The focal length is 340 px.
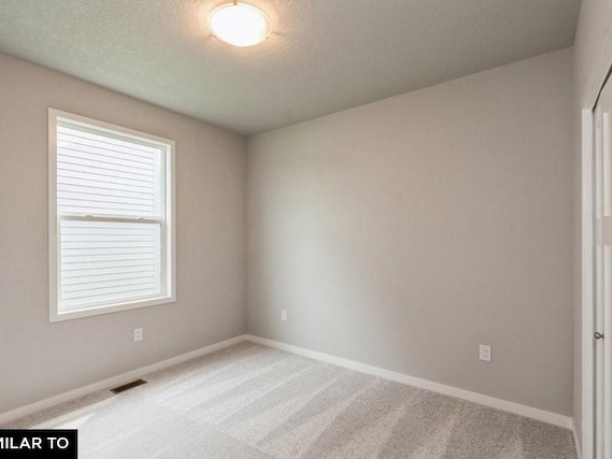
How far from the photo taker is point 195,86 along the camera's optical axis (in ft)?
9.32

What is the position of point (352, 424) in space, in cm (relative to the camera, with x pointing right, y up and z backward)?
(31, -132, -235)

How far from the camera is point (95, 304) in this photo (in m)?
2.87

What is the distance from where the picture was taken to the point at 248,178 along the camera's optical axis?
4226mm

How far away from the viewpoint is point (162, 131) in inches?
131

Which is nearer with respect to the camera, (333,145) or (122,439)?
(122,439)

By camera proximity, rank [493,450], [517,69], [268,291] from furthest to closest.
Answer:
[268,291]
[517,69]
[493,450]

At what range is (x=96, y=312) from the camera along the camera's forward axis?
9.23 feet

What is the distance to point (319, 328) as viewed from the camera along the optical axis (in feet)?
11.7

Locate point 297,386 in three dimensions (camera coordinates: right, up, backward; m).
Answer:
(-0.08, -1.33, -2.93)

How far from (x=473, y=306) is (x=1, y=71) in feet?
12.4

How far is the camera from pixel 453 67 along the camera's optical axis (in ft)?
8.44

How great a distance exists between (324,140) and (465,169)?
143cm

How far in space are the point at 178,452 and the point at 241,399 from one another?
706mm

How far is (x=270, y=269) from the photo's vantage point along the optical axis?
4.02 m

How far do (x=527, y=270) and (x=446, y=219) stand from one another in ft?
2.14

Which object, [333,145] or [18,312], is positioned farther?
[333,145]

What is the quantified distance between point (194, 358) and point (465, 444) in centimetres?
257

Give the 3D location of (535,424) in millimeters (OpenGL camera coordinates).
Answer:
(1535, -1307, -2359)

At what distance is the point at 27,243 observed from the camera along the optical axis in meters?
2.42

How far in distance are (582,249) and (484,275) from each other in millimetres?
826

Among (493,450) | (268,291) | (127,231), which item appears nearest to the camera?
(493,450)

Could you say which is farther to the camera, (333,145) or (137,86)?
(333,145)
